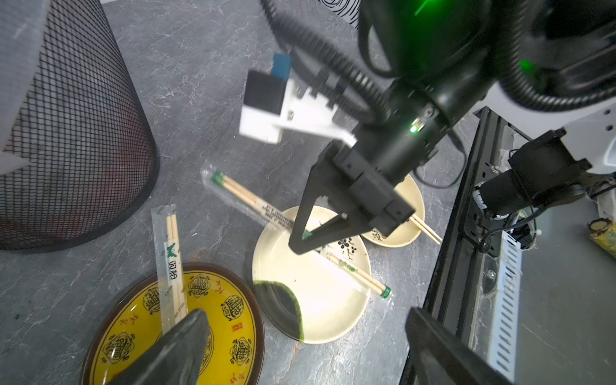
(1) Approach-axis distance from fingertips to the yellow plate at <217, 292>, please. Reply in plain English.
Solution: I'd say 4.1 in.
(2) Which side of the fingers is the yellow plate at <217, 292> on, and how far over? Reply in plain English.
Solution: Just about 3.9 in to the left.
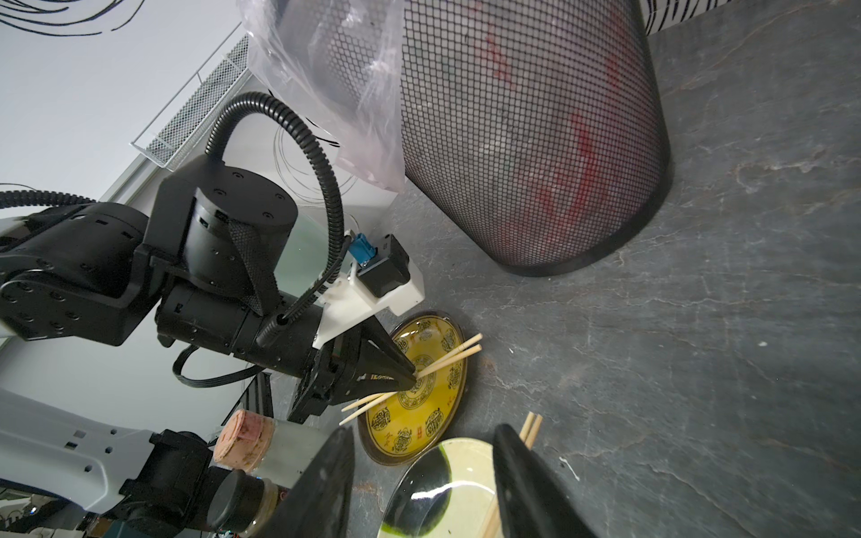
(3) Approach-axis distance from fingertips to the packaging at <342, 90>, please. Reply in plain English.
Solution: I'd say 5.5 in.
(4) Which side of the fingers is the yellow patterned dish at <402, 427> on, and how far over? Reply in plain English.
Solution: Just about 0.8 in to the left.
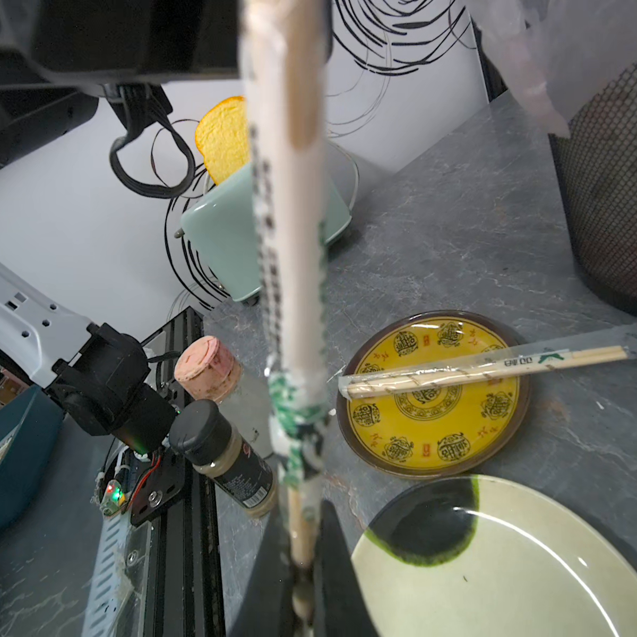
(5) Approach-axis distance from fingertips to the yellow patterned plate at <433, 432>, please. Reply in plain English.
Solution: I'd say 5.6 in.
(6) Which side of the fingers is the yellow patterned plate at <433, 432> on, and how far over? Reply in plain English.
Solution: Just about 3.8 in to the right.
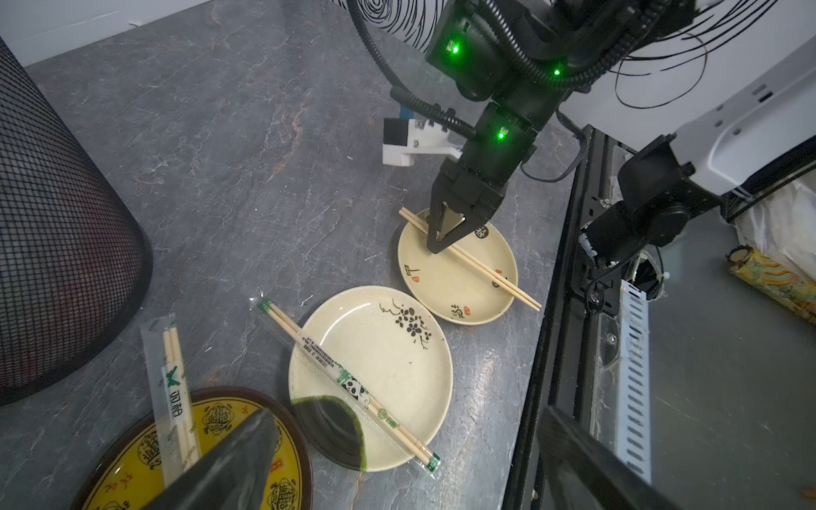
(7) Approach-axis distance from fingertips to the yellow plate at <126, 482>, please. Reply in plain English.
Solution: I'd say 2.0 in.
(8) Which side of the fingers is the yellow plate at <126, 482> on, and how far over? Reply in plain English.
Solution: Just about 7.8 in to the left.
